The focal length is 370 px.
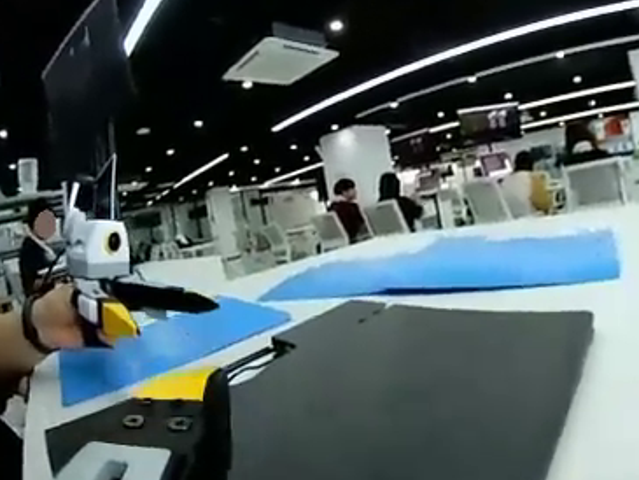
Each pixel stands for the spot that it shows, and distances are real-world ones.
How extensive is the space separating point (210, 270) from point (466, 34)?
4078mm

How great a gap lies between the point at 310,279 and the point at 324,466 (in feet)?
1.795

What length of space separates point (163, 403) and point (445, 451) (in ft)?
0.422

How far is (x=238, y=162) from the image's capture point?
639.8 cm

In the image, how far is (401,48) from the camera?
4266 millimetres

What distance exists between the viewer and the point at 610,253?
1.186ft

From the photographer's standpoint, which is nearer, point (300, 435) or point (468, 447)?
point (468, 447)

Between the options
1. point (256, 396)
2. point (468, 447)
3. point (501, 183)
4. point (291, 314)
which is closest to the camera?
point (468, 447)

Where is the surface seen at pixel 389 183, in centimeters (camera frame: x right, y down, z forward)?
(66.3, -54.2, 345.1)

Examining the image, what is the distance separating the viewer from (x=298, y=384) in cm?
24.7

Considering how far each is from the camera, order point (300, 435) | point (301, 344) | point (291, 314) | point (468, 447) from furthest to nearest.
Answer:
point (291, 314), point (301, 344), point (300, 435), point (468, 447)

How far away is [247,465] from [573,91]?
6.899 meters

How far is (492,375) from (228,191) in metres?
6.481

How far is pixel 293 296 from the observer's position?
0.626m

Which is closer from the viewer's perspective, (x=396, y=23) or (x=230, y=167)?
(x=396, y=23)

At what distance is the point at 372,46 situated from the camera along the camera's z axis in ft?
13.716

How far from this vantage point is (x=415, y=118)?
19.088ft

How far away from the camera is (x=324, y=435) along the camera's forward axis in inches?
7.40

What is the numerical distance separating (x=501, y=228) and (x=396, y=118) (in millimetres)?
5452

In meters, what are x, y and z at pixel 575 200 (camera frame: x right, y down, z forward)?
(1.807, -0.268, 2.175)

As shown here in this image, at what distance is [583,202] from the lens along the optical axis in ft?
6.993

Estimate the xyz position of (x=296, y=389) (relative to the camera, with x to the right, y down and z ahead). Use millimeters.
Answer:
(-21, 102, 242)
